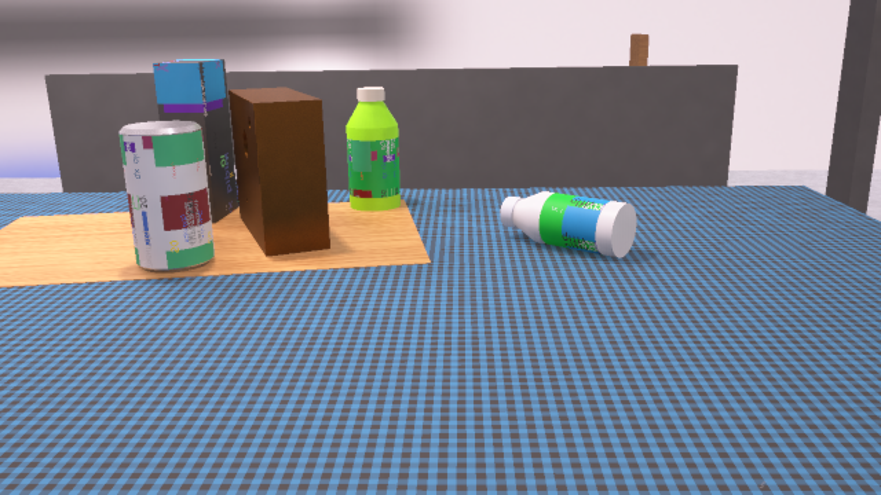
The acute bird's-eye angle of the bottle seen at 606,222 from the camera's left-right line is 39 deg.
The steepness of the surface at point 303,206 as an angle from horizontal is 90 deg.
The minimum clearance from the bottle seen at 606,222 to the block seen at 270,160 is 162 millimeters.
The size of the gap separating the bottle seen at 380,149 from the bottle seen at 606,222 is 167 millimeters.
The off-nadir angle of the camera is 74 deg.
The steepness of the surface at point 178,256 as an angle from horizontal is 90 deg.
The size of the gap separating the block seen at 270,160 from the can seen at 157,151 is 43 millimeters.
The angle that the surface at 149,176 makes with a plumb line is 0 deg.
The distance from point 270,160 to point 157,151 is 95 millimeters.
